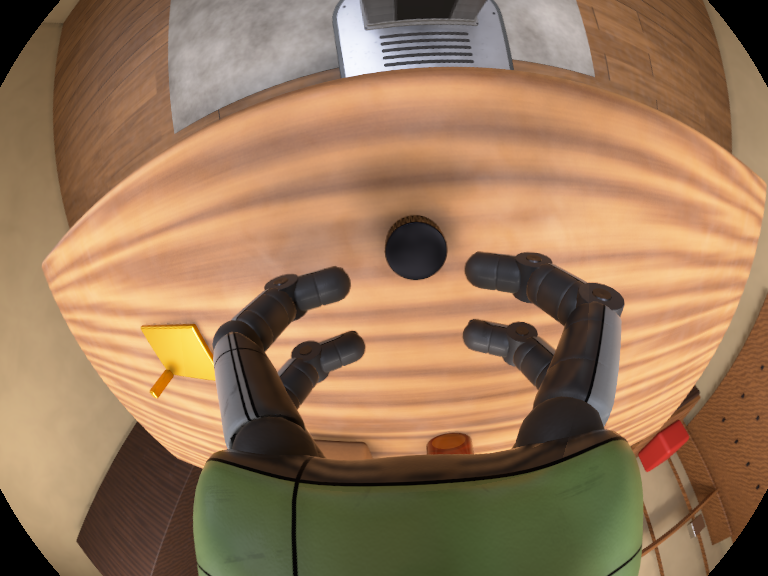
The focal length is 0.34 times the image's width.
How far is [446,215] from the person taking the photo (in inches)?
6.91

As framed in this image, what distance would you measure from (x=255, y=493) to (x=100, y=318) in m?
0.547

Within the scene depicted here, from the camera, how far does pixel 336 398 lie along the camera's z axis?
280 millimetres

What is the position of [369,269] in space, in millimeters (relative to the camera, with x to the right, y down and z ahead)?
(-11, -14, 199)

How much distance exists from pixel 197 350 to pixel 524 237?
35.8 centimetres

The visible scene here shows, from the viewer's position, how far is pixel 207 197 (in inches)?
6.82

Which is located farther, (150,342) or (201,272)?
(150,342)

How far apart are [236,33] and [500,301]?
126.6cm

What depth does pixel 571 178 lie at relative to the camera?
0.498 ft

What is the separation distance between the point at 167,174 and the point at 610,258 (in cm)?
41.3

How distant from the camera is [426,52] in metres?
0.458

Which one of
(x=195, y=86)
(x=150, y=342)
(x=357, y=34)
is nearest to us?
(x=150, y=342)

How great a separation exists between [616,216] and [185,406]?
663 millimetres

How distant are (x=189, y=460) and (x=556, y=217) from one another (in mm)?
1077

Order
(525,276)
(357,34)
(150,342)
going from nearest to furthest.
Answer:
(525,276) < (150,342) < (357,34)

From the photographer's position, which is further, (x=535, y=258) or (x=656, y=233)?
(x=656, y=233)

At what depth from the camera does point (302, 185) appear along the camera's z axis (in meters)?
0.169

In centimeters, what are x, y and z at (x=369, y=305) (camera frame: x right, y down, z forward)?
(-1.2, 1.4, 21.5)

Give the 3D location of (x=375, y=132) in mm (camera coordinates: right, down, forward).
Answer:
(-6, -102, 150)

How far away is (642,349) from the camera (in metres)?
0.234

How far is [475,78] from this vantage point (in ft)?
0.415

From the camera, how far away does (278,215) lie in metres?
0.181
